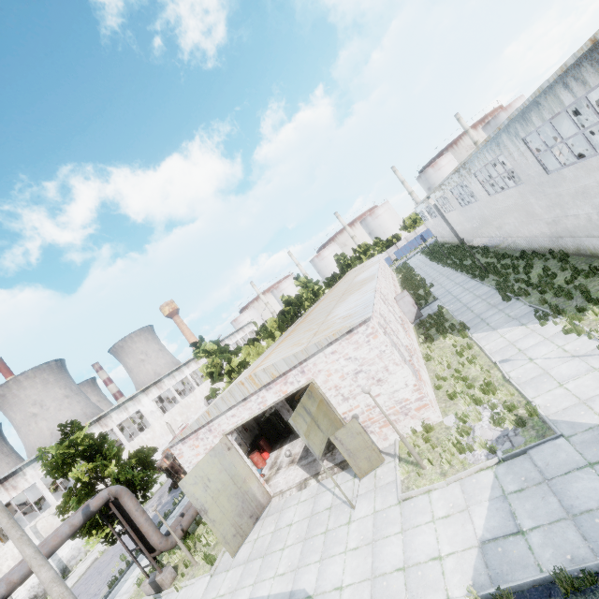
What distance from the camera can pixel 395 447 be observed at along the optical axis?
11.9 meters

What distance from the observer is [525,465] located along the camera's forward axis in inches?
314

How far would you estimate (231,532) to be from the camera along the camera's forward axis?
1288 centimetres

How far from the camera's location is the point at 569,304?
12969mm

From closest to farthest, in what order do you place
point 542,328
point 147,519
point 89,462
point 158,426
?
point 542,328 → point 147,519 → point 89,462 → point 158,426

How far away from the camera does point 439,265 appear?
38281 millimetres

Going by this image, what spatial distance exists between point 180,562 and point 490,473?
15.7 metres

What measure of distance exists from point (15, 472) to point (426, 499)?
34.7 m

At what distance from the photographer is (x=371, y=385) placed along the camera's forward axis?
12195mm

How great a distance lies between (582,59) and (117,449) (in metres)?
26.9

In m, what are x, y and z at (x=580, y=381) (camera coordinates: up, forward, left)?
(-2.51, 9.16, -8.61)

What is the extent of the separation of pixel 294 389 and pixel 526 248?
2036 cm

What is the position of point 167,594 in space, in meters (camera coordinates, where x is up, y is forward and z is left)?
(-13.25, 13.44, 5.94)

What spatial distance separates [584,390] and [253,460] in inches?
648

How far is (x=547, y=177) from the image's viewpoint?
46.5 ft

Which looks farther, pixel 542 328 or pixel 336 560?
pixel 542 328

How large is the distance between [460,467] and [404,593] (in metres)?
3.72

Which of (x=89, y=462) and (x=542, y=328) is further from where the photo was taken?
(x=89, y=462)

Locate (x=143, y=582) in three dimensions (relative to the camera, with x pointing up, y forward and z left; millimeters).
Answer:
(-13677, 14469, 7528)

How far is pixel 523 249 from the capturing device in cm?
2239

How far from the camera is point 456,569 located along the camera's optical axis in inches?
271

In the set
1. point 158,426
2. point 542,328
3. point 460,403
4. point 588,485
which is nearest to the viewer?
point 588,485
